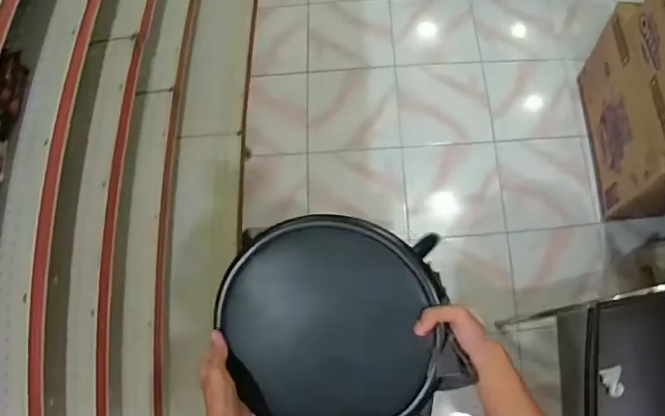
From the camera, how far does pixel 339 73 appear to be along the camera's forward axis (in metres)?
1.664

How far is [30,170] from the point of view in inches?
28.56

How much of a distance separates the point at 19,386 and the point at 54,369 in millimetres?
205

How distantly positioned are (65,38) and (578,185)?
1383 millimetres

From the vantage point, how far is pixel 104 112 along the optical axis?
3.138ft

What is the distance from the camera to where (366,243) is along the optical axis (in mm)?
612

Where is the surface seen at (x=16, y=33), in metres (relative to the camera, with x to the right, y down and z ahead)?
(-0.585, -0.301, 0.786)

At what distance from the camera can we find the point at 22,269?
676mm

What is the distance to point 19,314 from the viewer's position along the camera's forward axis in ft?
2.159

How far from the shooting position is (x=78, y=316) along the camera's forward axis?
0.853 m

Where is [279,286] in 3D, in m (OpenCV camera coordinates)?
(-0.064, 0.094, 0.621)

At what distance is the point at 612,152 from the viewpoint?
1.329m

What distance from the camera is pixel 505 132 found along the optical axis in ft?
4.959

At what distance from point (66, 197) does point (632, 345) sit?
3.886ft

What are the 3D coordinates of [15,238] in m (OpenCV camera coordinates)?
(-0.487, 0.057, 0.693)

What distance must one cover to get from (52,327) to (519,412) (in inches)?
31.14
